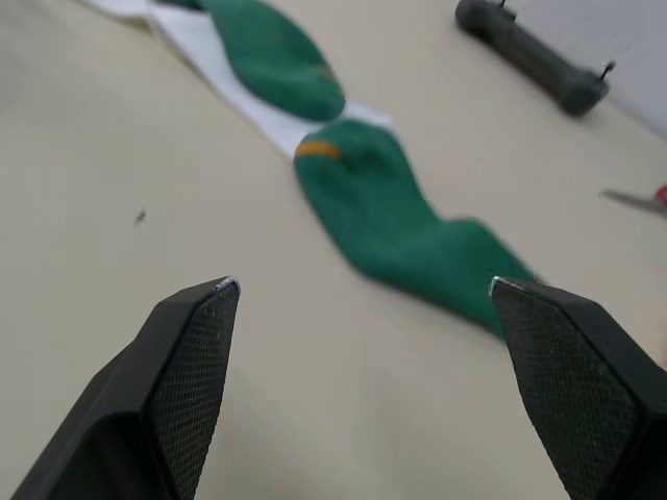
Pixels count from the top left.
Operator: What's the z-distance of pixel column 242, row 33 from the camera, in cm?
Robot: I'd say 27.6 centimetres.
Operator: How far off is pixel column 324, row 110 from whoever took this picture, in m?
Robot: Close to 0.271 metres.
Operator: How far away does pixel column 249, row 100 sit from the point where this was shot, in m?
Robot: I'd estimate 0.261 metres.
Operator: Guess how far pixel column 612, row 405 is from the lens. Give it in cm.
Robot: I'd say 6.1 centimetres.
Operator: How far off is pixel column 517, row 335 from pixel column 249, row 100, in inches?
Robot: About 8.9 inches apart.
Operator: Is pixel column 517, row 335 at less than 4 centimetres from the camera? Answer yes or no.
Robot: no
